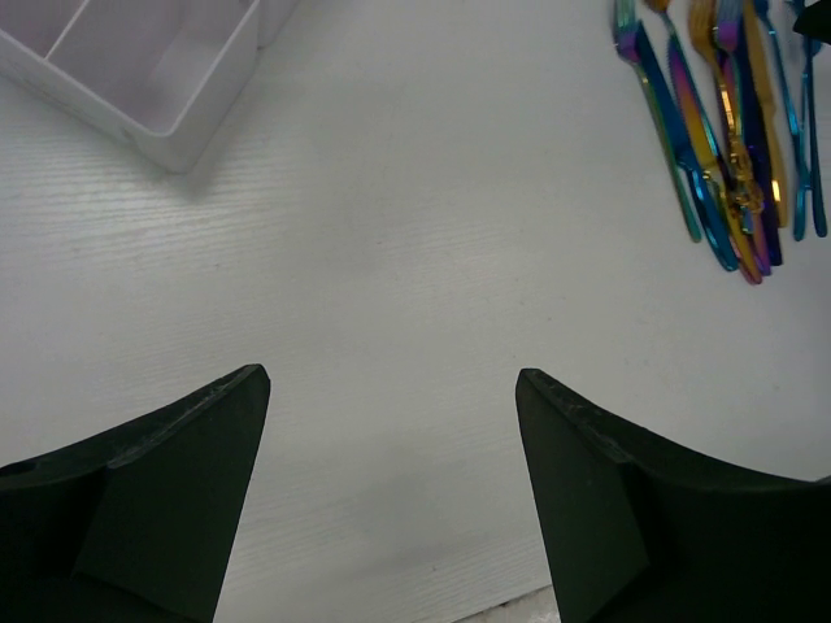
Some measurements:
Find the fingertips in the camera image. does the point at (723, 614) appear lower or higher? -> lower
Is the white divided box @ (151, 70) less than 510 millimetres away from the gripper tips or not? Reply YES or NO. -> YES
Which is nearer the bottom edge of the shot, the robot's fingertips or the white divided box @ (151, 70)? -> the robot's fingertips
